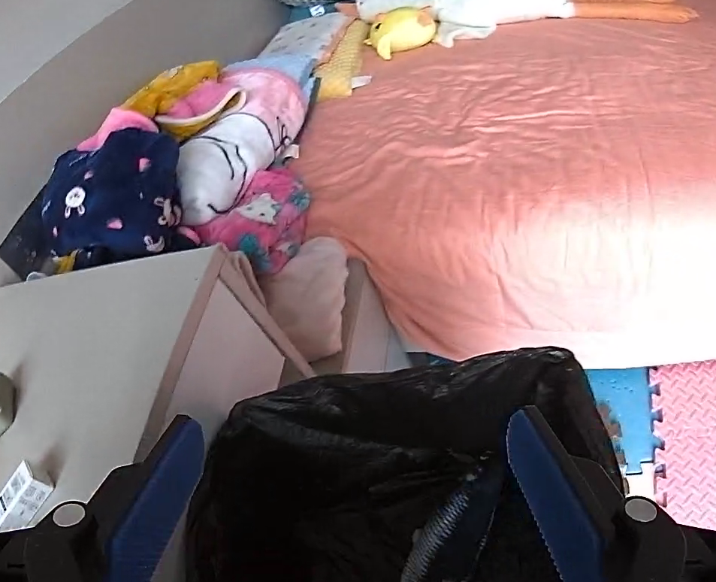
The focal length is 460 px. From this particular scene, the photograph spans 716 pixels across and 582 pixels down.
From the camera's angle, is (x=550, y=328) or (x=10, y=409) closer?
(x=10, y=409)

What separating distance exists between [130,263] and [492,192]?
0.579m

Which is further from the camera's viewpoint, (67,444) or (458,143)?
(458,143)

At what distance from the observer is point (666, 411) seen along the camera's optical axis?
2.645 feet

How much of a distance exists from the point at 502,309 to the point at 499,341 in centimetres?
9.5

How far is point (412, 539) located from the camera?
440 millimetres

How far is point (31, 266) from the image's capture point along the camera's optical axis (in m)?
0.644

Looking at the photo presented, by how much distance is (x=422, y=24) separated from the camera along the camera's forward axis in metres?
1.167

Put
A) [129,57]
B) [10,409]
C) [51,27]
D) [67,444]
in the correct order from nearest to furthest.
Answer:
[67,444] → [10,409] → [51,27] → [129,57]

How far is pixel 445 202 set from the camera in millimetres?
772

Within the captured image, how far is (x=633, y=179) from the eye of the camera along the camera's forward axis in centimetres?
66.9

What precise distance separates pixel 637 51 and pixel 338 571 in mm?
1263

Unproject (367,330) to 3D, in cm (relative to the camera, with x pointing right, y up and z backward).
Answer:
(1.7, -6.8, -79.9)

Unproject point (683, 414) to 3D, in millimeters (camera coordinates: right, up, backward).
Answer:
(701, -264, -785)

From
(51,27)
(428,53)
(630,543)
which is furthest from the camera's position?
(428,53)

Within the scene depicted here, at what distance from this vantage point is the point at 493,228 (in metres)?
0.729

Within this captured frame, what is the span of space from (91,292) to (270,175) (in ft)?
1.466

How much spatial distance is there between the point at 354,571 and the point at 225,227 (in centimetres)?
53.5

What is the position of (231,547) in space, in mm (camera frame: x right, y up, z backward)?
(-112, -226, -351)

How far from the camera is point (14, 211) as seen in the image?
616 mm

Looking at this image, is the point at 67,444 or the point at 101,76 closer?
the point at 67,444

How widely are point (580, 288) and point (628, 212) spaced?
157mm

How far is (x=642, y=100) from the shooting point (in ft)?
2.552
